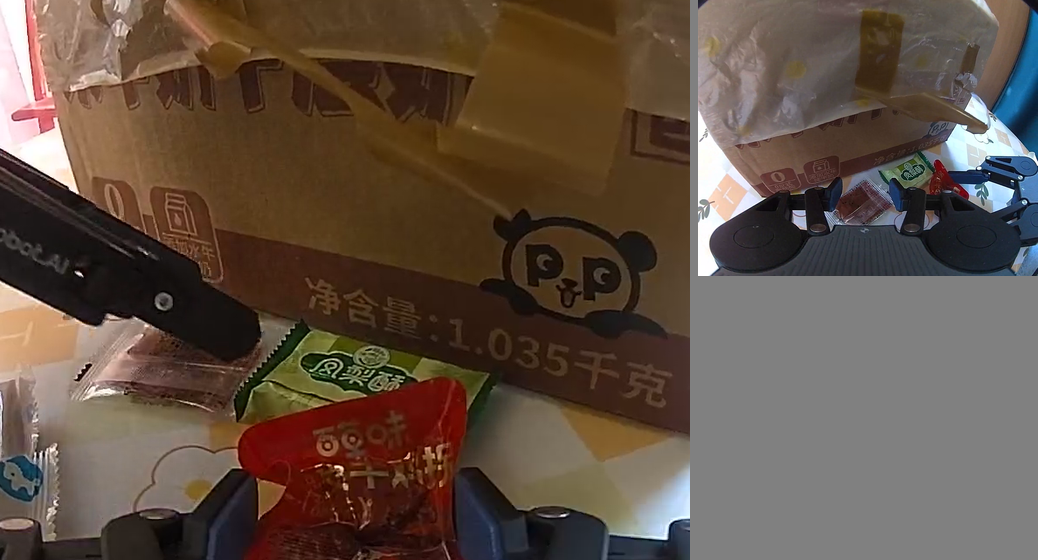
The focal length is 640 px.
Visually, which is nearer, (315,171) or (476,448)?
(476,448)

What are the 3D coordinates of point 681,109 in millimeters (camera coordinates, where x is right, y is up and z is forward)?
(79, 42, 136)

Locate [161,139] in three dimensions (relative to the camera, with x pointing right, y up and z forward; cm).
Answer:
(-7.2, 5.6, 24.5)

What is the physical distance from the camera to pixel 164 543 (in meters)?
0.090

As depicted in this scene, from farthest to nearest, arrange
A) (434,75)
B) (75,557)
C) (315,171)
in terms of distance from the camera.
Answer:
(315,171), (434,75), (75,557)

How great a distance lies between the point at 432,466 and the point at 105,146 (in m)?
0.206

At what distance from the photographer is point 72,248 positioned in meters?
0.137

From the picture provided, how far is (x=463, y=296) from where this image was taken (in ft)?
0.663

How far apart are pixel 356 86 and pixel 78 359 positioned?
0.161 metres

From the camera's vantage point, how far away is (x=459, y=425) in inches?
5.81

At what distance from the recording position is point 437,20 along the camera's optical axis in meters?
0.158

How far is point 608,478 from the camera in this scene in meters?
0.171

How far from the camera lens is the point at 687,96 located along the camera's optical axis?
13.4 centimetres

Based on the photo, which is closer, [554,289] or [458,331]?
[554,289]

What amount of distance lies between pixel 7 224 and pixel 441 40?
11.4 cm

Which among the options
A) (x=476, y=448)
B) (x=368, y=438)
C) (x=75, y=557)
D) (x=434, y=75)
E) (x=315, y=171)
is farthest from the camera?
(x=315, y=171)

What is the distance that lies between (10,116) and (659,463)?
102.0 centimetres

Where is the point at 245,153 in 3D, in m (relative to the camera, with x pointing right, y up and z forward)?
(-0.035, 0.044, 0.224)

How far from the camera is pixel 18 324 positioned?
285 mm

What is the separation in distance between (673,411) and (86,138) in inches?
10.22

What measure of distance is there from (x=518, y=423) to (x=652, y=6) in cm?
12.9

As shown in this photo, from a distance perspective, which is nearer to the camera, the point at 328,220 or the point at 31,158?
the point at 328,220

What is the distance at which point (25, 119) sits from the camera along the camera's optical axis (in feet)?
3.031
